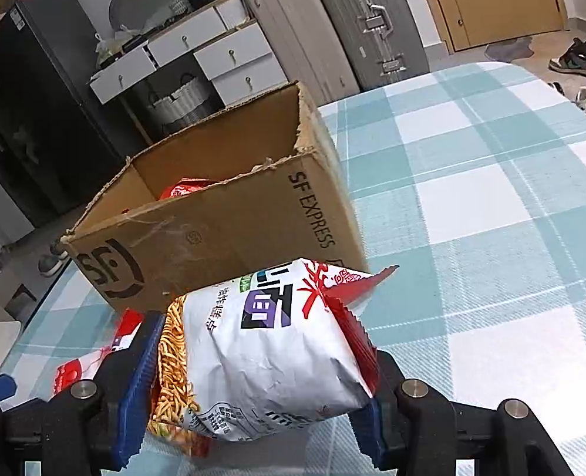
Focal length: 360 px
the spot at pixel (x=207, y=54) vs the spot at pixel (x=286, y=409) farther	spot at pixel (x=207, y=54)
estimated depth of the spot at pixel (x=211, y=216) (metres)	0.19
the spot at pixel (x=252, y=34) z-depth (metres)	1.43
camera depth of the spot at pixel (x=494, y=121) (metres)	0.31
the spot at pixel (x=235, y=9) distance from lens (metres)	1.38
camera range to the spot at pixel (x=49, y=372) (metres)	0.29
